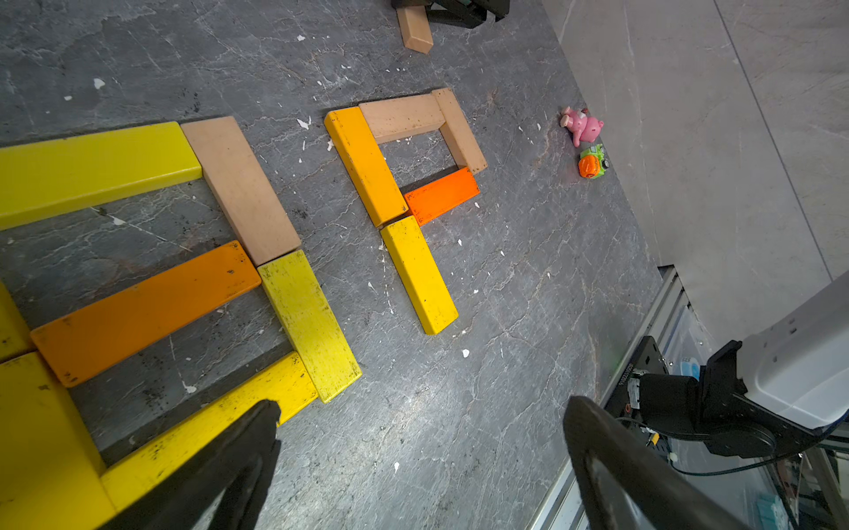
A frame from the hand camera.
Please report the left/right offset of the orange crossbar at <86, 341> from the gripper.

15.4 cm left.

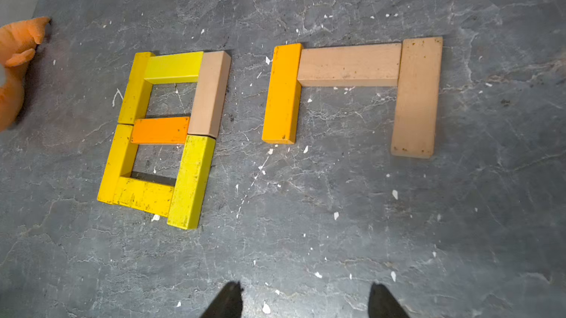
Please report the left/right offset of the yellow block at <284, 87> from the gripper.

2.4 cm left.

